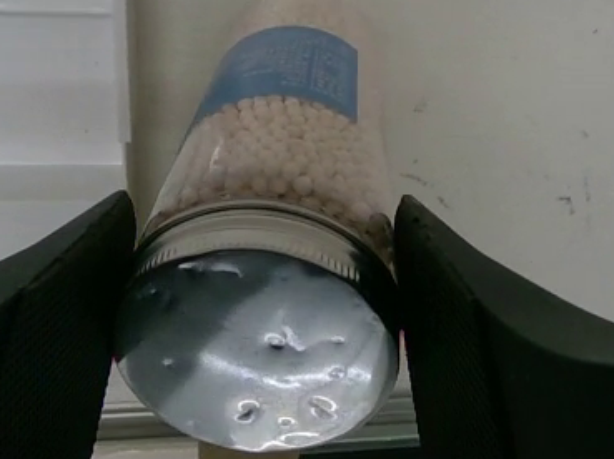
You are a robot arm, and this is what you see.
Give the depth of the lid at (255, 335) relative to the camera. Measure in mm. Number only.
119

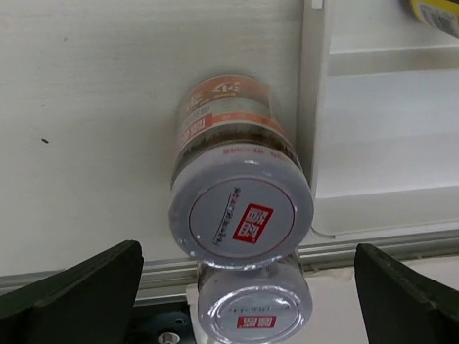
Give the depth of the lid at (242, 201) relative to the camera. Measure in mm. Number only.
155

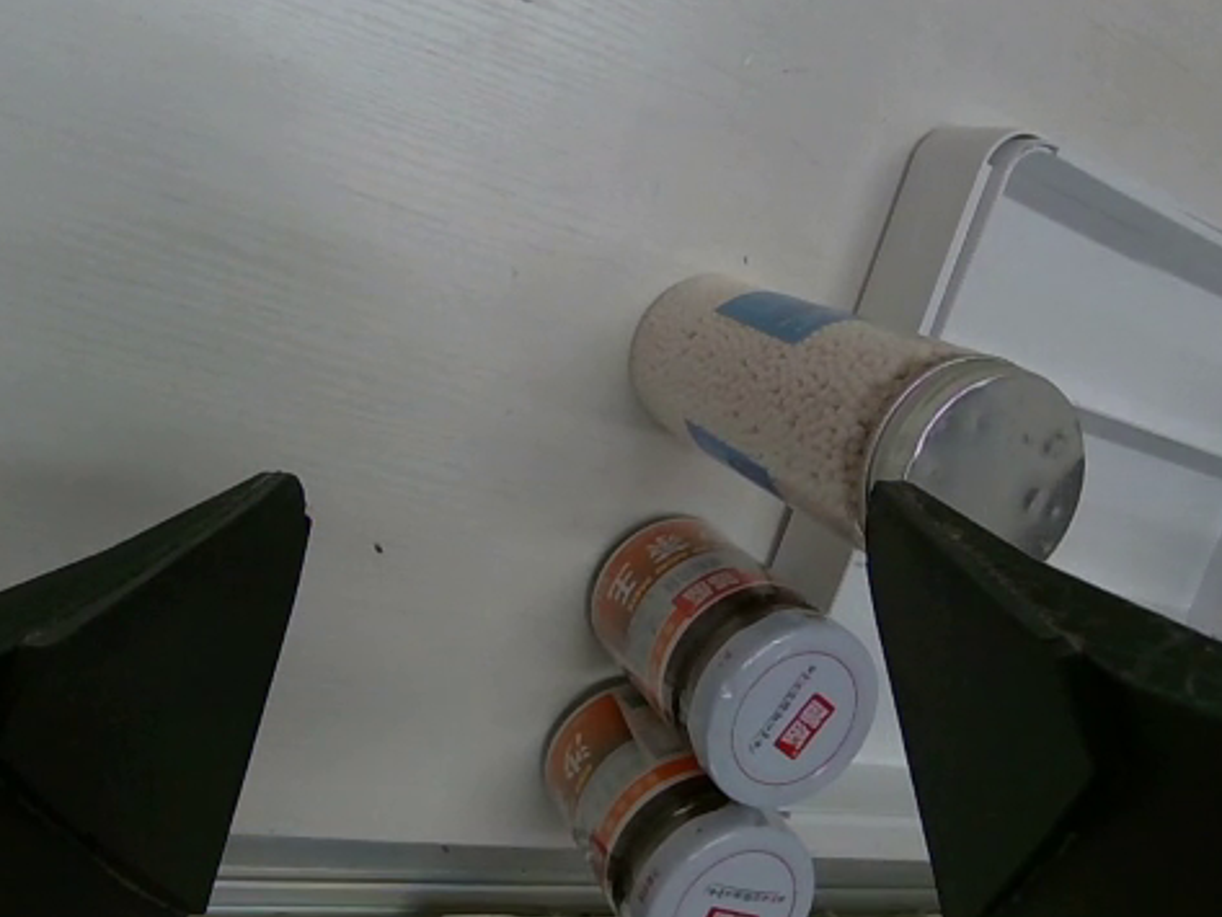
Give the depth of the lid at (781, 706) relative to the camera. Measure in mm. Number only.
301

